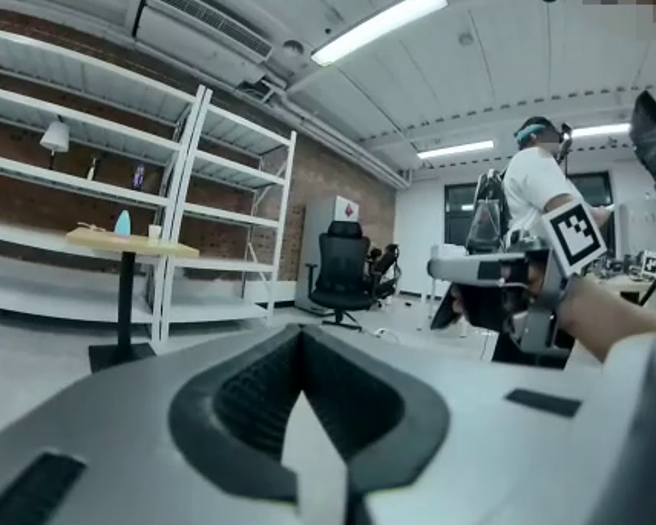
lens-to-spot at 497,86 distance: 196 cm.
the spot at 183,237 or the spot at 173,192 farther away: The spot at 183,237.
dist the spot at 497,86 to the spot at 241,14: 299 cm.
